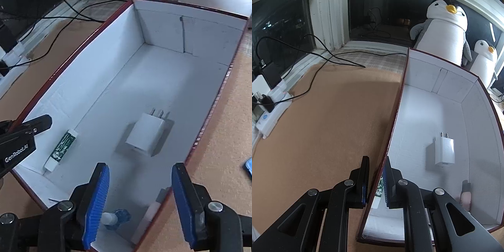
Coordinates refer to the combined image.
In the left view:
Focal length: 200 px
Estimate the distance from the camera to the green printed label at (61, 148). No need to be exact.
Answer: ~11 inches
Estimate depth: the point at (165, 56). No need to be exact.
Answer: ~13 inches
Depth-wise, the white cap at (116, 219) or the point at (193, 65): which comes first?
Answer: The white cap at (116, 219)
Which one is deeper in the image, the point at (82, 129) or the point at (53, 108)?
Answer: The point at (82, 129)
What is the depth value of the point at (43, 206)? No need to be exact.
Answer: ~6 inches
The white cap at (116, 219) and the green printed label at (61, 148): distance? No need to be exact.
Answer: ~5 inches
Checking: how far is the point at (193, 65) from the point at (61, 120)? No need to be exact.
Answer: ~9 inches
